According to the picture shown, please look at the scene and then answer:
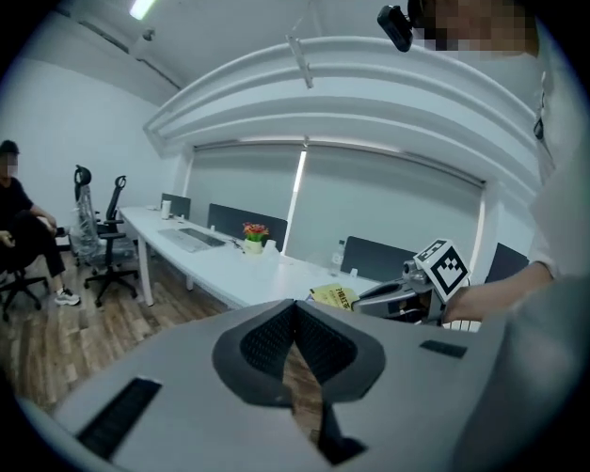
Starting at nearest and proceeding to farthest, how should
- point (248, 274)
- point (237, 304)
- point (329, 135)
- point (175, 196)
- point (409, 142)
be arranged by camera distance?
point (237, 304) → point (248, 274) → point (409, 142) → point (329, 135) → point (175, 196)

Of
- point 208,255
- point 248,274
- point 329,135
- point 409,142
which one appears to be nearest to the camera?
point 248,274

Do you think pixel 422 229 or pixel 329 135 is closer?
pixel 422 229

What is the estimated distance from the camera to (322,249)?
1208 millimetres

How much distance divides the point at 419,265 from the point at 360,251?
2.200 feet

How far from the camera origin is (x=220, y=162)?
1552 millimetres

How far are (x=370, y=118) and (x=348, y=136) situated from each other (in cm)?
23.8

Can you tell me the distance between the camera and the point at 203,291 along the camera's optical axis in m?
1.437

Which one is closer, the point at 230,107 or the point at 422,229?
the point at 422,229

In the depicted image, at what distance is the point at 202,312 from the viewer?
1124 millimetres

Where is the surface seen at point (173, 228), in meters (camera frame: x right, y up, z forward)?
(-0.956, 0.050, 0.918)

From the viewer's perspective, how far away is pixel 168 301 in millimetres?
1069

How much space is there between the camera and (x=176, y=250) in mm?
625

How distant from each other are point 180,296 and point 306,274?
1414mm

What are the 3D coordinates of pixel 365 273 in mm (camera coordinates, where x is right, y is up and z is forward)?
(444, -237, 831)

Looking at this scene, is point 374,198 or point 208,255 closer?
point 208,255

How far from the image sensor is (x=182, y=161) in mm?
1620

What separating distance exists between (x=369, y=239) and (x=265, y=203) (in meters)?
0.999

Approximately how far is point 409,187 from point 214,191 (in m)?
2.072

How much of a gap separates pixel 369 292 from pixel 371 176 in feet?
3.630

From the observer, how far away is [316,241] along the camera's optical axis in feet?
4.004

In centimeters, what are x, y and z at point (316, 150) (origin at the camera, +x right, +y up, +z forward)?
(19.8, 77.7, 116.8)

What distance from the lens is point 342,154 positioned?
1.096 meters
